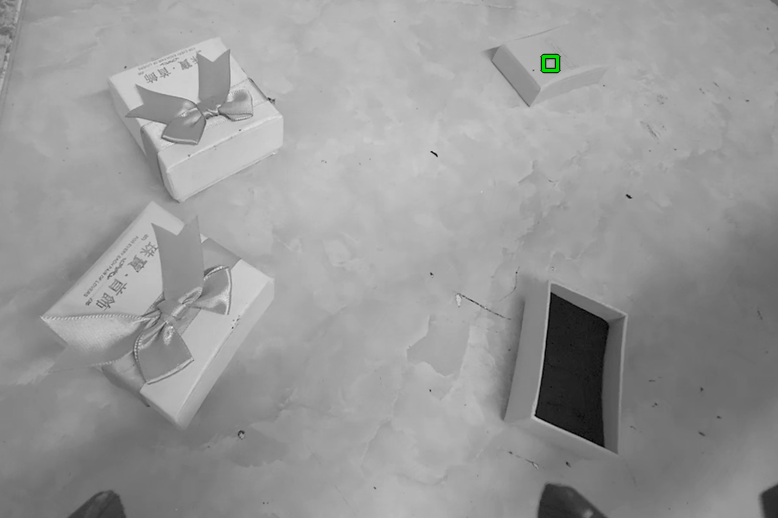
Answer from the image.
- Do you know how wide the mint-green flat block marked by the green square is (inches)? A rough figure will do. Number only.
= 2
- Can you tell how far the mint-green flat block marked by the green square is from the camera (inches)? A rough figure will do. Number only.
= 13
